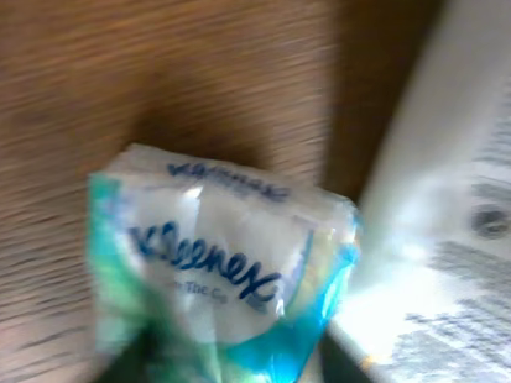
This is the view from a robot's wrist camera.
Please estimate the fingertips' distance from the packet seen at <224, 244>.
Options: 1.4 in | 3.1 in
1.4 in
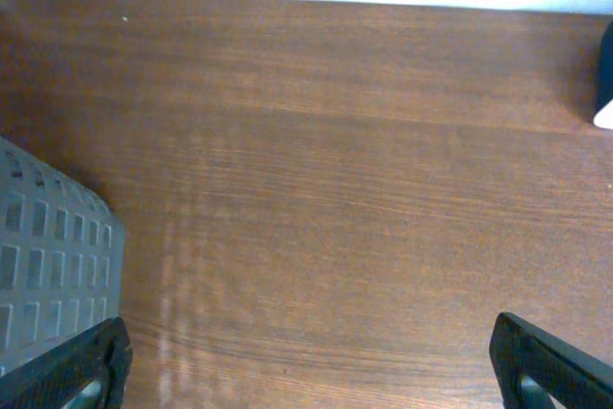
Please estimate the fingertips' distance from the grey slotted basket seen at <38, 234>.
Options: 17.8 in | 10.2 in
10.2 in
